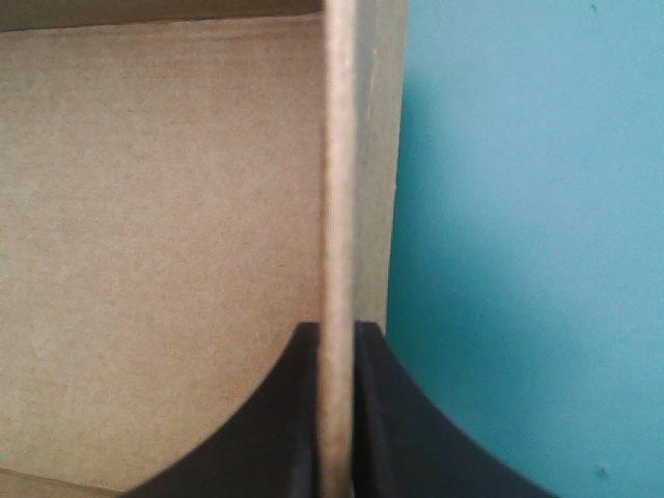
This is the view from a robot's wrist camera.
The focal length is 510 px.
The estimated depth of the surface at 557,440 from the camera is 193mm.
Judging by eye, the surface at 654,106 is 192mm from the camera.
Looking through the camera, the surface at 329,362 is about 91mm away.
Weighing the surface at 184,293 against the surface at 452,454 for camera distance, the nearer is the surface at 452,454.
